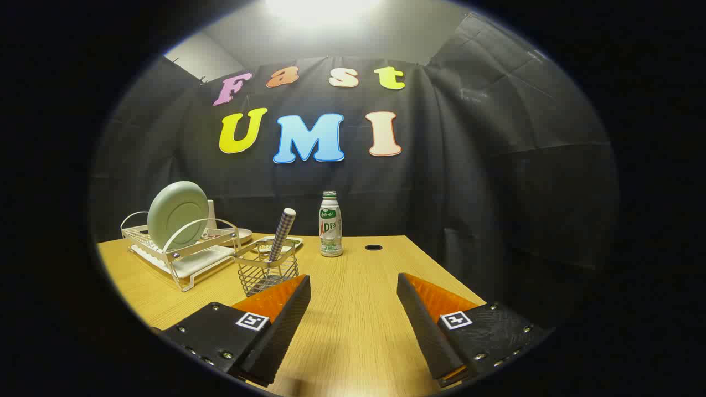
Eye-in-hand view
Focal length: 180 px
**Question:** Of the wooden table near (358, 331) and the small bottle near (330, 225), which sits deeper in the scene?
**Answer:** The small bottle, by depth.

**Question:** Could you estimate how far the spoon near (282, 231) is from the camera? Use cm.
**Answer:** 18 cm, roughly.

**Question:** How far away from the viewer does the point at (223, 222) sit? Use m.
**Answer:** Somewhere near 0.77 m.

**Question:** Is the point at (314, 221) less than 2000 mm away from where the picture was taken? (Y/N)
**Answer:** Y.

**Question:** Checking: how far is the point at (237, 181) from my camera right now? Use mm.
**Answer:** Depth: 786 mm.

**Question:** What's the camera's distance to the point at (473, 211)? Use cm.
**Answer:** The point at (473, 211) sits about 65 cm away.

